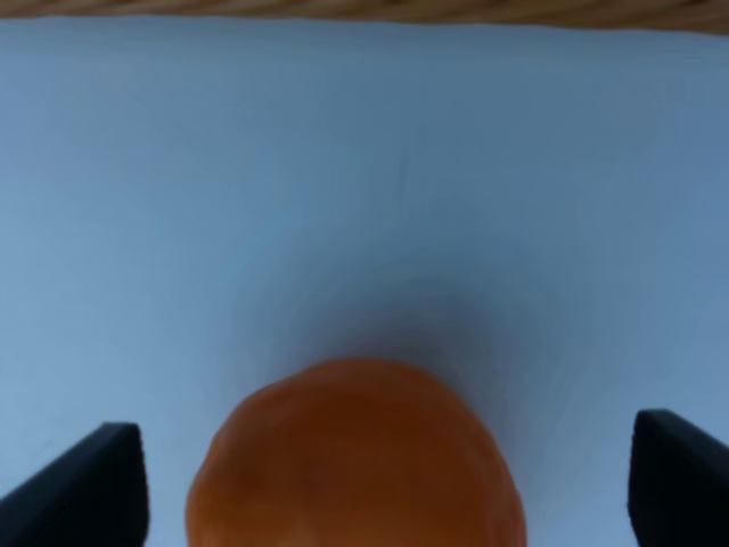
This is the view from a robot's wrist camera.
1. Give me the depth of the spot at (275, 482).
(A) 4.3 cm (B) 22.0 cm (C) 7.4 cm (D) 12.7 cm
(D)
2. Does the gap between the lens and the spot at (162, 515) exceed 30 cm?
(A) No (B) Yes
(A)
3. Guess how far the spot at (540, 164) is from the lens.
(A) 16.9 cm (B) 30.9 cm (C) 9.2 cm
(A)
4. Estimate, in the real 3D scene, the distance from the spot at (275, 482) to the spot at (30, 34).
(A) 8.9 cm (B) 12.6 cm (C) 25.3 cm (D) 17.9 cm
(B)
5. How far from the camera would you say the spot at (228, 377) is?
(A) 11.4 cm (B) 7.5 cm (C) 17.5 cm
(C)
